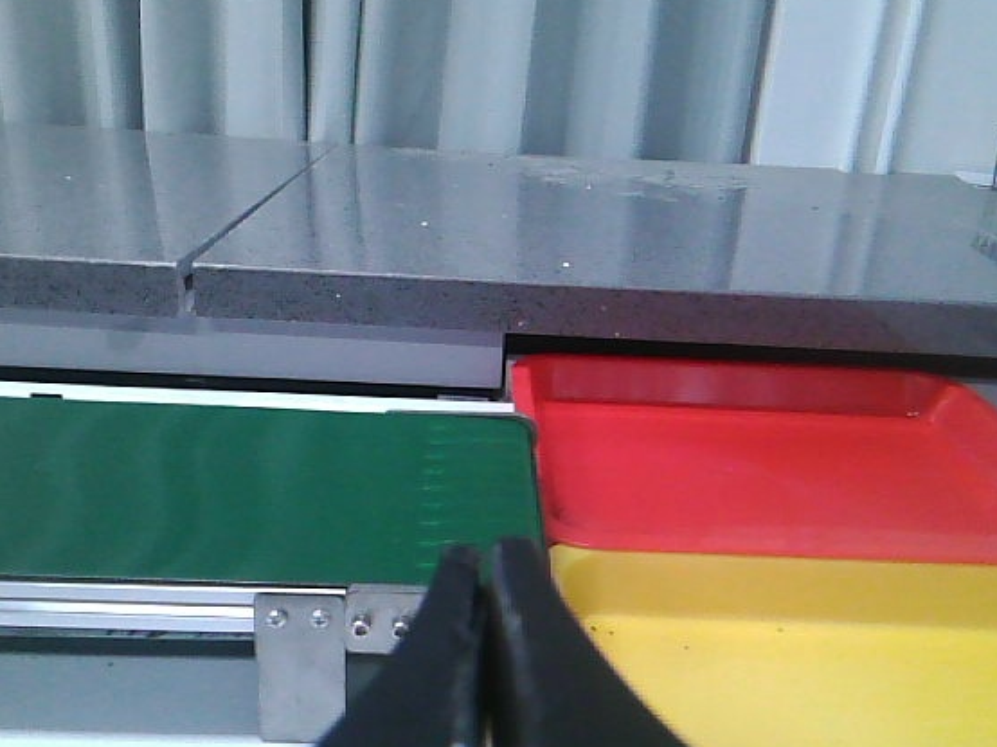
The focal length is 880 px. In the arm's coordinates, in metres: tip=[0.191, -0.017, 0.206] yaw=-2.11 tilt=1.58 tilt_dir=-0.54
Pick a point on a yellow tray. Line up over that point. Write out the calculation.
Yellow tray: at (830, 681)
Spot straight below the gripper: below the picture
Error right in the picture ≈ 0.146 m
Error up in the picture ≈ 0.220 m
Picture right, in the arm's axes = (cos(yaw), sin(yaw)) = (cos(-2.11), sin(-2.11)) = (-0.513, -0.858)
Picture up, in the arm's axes = (-sin(yaw), cos(yaw)) = (0.858, -0.513)
Move = error right × picture right + error up × picture up = 0.146 × (-0.513, -0.858) + 0.220 × (0.858, -0.513) = (0.114, -0.238) m
Target = tip + move = (0.191, -0.017) + (0.114, -0.238) = (0.305, -0.255) m
Length of the move = √(0.114² + (-0.238)²) = 0.264 m
Lined up to begin with (within 0.02 m)? 0.264 ≥ 0.02, so no
